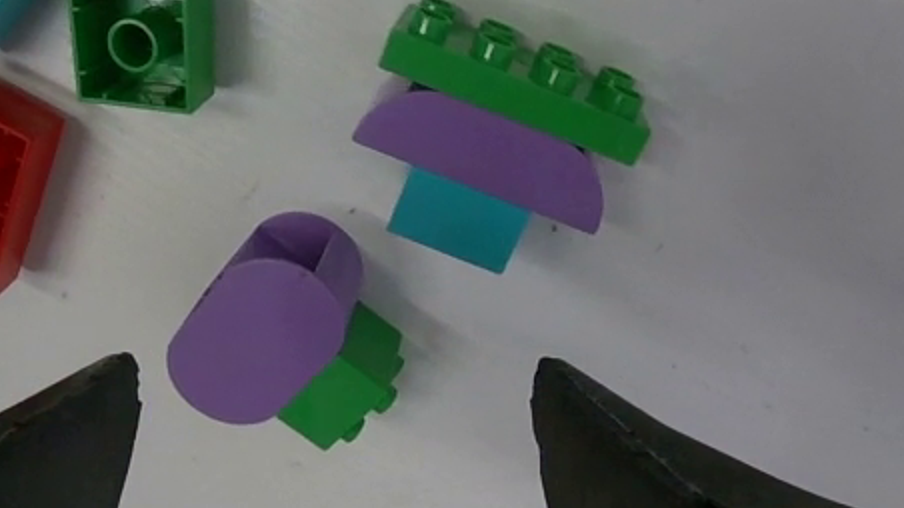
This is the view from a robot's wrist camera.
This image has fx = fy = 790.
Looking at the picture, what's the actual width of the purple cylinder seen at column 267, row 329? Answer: 3.9 cm.
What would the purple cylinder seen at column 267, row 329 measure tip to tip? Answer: 6.9 cm.
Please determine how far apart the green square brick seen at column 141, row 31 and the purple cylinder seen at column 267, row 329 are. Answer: 8.6 cm.
